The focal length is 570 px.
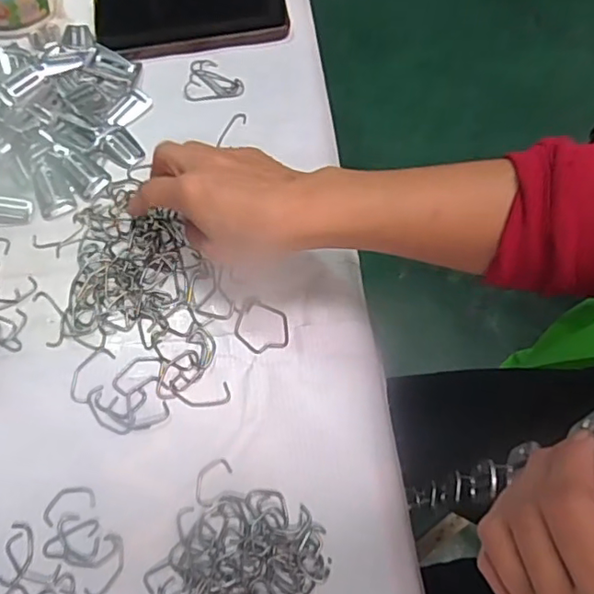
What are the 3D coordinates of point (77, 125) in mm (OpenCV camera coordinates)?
(-179, -138, 454)

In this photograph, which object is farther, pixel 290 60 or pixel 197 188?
pixel 290 60

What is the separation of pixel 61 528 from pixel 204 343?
0.15 meters

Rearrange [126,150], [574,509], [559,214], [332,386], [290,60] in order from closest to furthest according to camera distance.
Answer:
[574,509] → [559,214] → [332,386] → [126,150] → [290,60]

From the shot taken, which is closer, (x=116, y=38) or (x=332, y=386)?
(x=332, y=386)

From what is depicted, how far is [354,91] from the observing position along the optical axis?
158.7 centimetres

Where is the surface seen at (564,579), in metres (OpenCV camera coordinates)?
(0.097, 0.105, 0.214)

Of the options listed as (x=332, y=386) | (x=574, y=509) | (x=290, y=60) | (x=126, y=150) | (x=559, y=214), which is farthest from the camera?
(x=290, y=60)

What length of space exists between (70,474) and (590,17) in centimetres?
194.7

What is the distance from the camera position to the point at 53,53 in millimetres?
485

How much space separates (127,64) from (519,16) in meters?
1.61

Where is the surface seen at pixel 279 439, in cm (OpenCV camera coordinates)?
(-1.2, 9.3, 36.4)

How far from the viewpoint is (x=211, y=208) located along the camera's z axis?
33.7 centimetres

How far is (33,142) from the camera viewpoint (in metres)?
0.44

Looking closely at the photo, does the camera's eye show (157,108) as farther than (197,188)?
Yes

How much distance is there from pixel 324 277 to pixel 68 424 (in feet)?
0.67

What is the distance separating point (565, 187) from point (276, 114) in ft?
0.81

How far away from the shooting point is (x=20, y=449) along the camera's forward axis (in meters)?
0.35

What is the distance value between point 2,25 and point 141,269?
0.908ft

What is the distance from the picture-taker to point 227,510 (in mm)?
343

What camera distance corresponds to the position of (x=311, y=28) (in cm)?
51.8

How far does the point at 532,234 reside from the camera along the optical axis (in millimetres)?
316

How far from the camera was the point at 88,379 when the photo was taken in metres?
0.37
